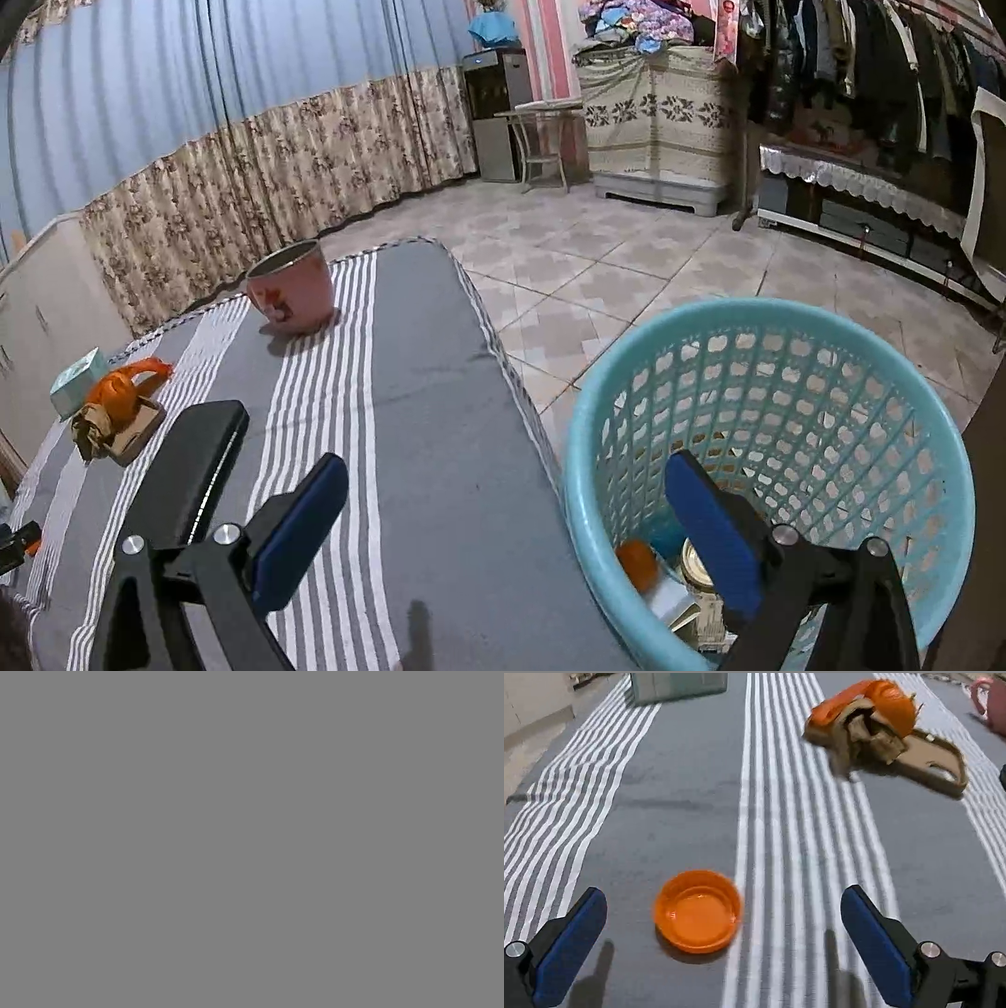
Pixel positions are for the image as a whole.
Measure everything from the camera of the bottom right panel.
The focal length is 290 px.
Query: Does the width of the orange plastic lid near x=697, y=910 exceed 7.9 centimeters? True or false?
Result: False.
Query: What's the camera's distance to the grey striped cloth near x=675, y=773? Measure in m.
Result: 0.207 meters.
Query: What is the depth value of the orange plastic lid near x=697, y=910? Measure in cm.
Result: 13.0 centimeters.
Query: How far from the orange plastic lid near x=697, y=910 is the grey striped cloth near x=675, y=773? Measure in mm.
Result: 109 millimeters.
